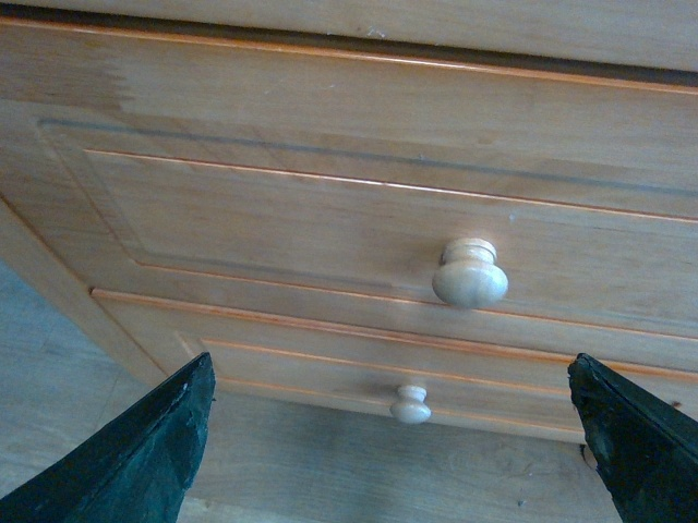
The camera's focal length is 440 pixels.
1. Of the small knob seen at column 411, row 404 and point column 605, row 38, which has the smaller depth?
point column 605, row 38
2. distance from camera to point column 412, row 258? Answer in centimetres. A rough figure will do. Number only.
17
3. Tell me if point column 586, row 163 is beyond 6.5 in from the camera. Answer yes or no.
No
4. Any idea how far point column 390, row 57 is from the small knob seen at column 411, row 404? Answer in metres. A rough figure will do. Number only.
0.22
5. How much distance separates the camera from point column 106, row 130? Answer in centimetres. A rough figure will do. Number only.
14
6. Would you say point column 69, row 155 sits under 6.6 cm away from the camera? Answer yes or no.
No
